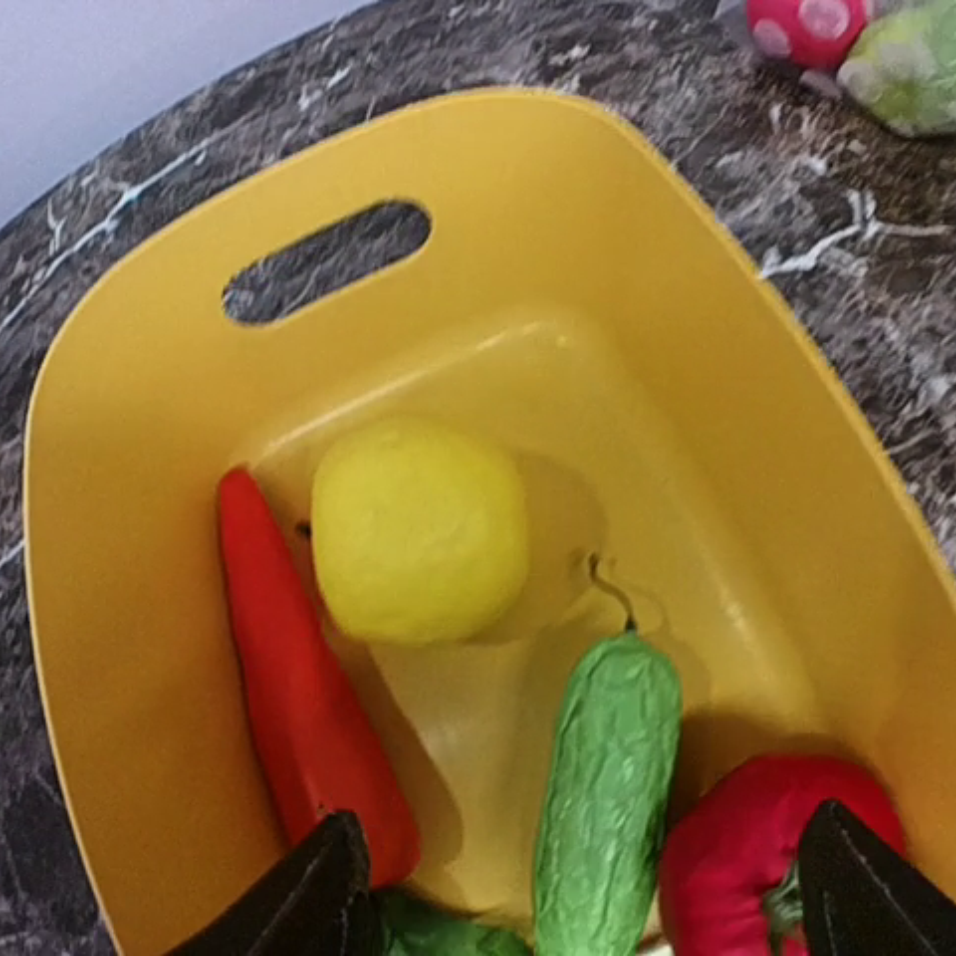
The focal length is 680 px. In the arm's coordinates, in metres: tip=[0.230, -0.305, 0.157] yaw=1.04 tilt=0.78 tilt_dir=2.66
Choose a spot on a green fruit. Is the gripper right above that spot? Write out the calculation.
Green fruit: at (598, 847)
Spot straight below the gripper: (606, 787)
Offset right in the image ~ -0.003 m
Offset up in the image ~ -0.019 m
Image right, in the arm's axes = (cos(yaw), sin(yaw)) = (cos(1.04), sin(1.04)) = (0.506, 0.862)
Image up, in the arm's axes = (-sin(yaw), cos(yaw)) = (-0.862, 0.506)
Move = offset right * image right + offset up * image up = -0.003 * (0.506, 0.862) + (-0.019) * (-0.862, 0.506) = (0.015, -0.012) m
New position = tip + move = (0.230, -0.305) + (0.015, -0.012) = (0.245, -0.317) m
Distance to move = sqrt(0.015**2 + (-0.012)**2) = 0.019 m
Lined up (within 0.02 m)? 0.019 < 0.02, so yes
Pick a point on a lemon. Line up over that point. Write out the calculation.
Lemon: at (421, 536)
Spot straight below the gripper: (606, 787)
Offset right in the image ~ -0.051 m
Offset up in the image ~ 0.072 m
Image right, in the arm's axes = (cos(yaw), sin(yaw)) = (cos(1.04), sin(1.04)) = (0.506, 0.862)
Image up, in the arm's axes = (-sin(yaw), cos(yaw)) = (-0.862, 0.506)
Move = offset right * image right + offset up * image up = -0.051 * (0.506, 0.862) + 0.072 * (-0.862, 0.506) = (-0.088, -0.008) m
New position = tip + move = (0.230, -0.305) + (-0.088, -0.008) = (0.142, -0.313) m
Distance to move = sqrt((-0.088)**2 + (-0.008)**2) = 0.088 m
Lined up to begin with (within 0.02 m)? 0.088 >= 0.02, so no
